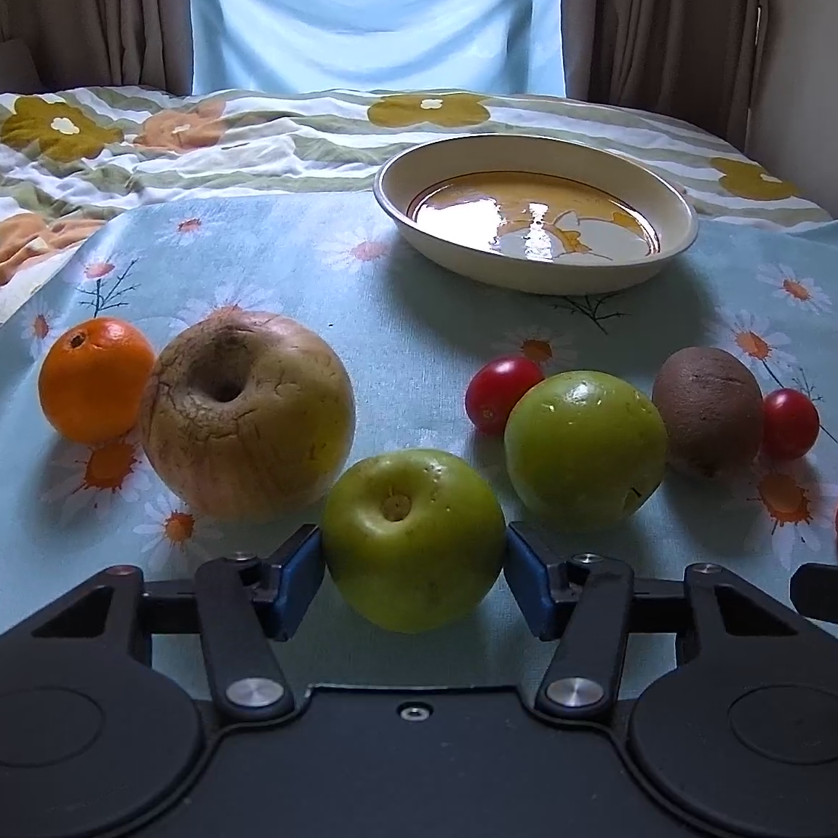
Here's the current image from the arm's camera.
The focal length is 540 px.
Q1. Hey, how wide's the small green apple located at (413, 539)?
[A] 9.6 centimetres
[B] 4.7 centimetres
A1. [B] 4.7 centimetres

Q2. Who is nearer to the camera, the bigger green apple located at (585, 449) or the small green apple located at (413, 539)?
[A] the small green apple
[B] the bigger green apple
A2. [A] the small green apple

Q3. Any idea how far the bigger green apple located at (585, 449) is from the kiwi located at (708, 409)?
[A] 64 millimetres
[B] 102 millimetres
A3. [A] 64 millimetres

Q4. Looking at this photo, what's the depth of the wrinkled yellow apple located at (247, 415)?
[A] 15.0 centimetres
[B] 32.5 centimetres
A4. [A] 15.0 centimetres

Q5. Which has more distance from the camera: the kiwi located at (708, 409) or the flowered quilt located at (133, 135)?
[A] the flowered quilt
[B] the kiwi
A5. [A] the flowered quilt

